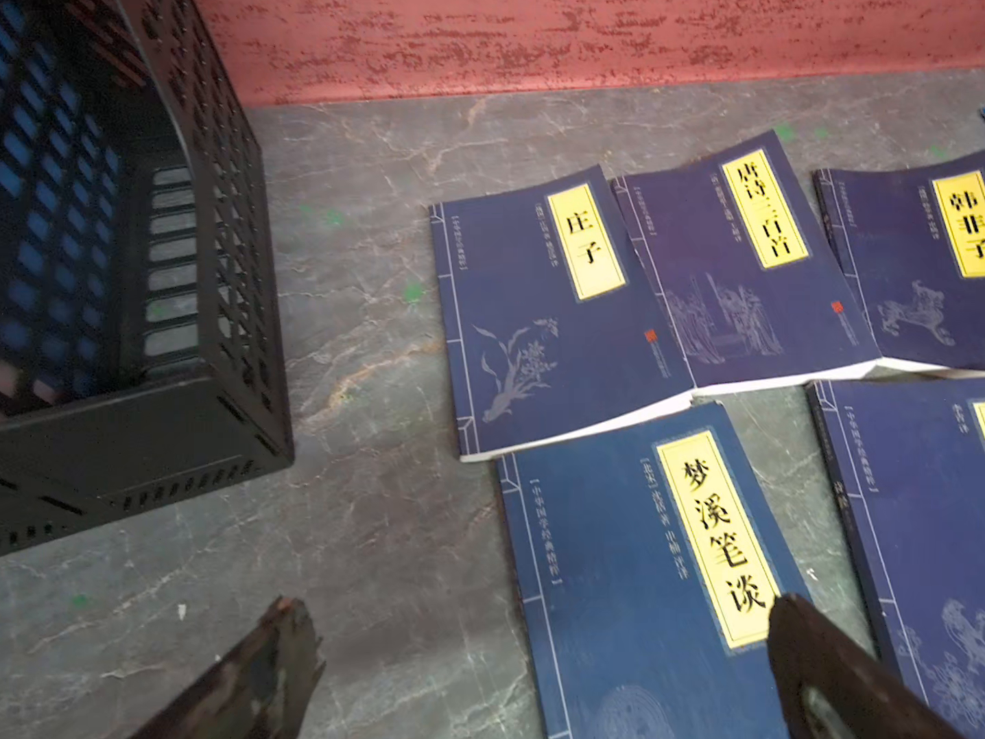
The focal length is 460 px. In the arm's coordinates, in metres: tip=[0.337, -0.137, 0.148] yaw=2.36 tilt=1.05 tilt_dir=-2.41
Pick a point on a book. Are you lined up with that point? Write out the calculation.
Book: pixel (654, 562)
Spot straight below the gripper: (514, 653)
Gap right in the picture ≈ 0.068 m
Gap up in the picture ≈ 0.035 m
Picture right, in the arm's axes = (cos(yaw), sin(yaw)) = (cos(2.36), sin(2.36)) = (-0.710, 0.704)
Picture up, in the arm's axes = (-sin(yaw), cos(yaw)) = (-0.704, -0.710)
Move = gap right × picture right + gap up × picture up = 0.068 × (-0.710, 0.704) + 0.035 × (-0.704, -0.710) = (-0.073, 0.023) m
New position = tip + move = (0.337, -0.137) + (-0.073, 0.023) = (0.264, -0.114) m
Length of the move = √((-0.073)² + 0.023²) = 0.077 m
Lined up (within 0.02 m)? 0.077 ≥ 0.02, so no
